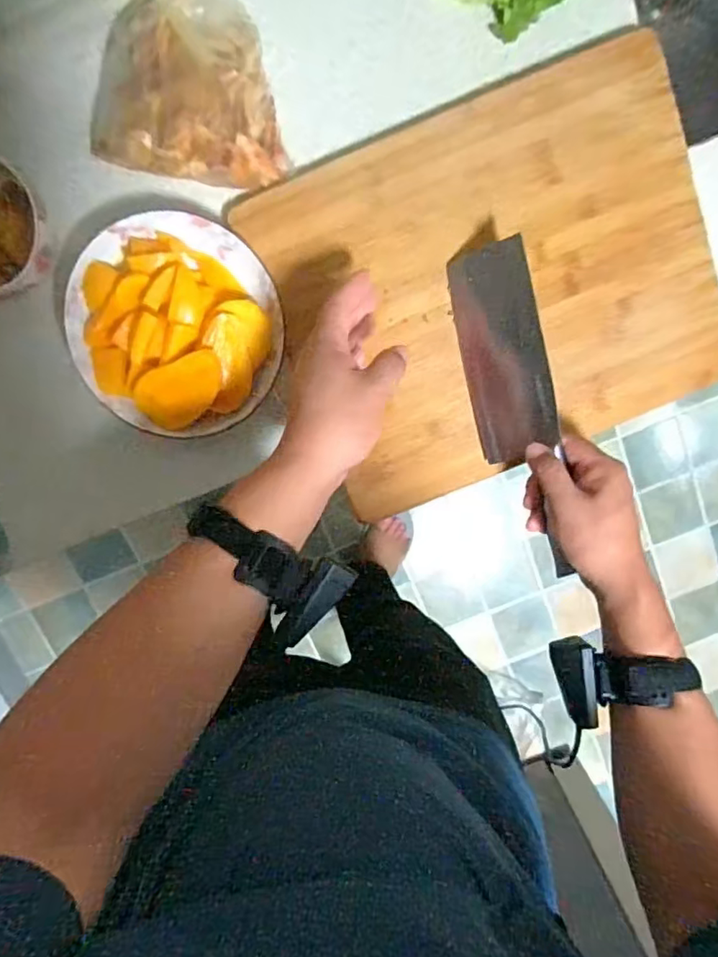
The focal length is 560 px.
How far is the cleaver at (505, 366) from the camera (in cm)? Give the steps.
Opposite edges: (474, 246), (520, 465)
Physical size ≈ 20.1 cm
Size in the image = √((520 − 474)² + (465 − 246)²) = 224 px
Distance = focal length × physical size ÷ size in the image = 560 × 20.1 ÷ 224 = 50.2 cm
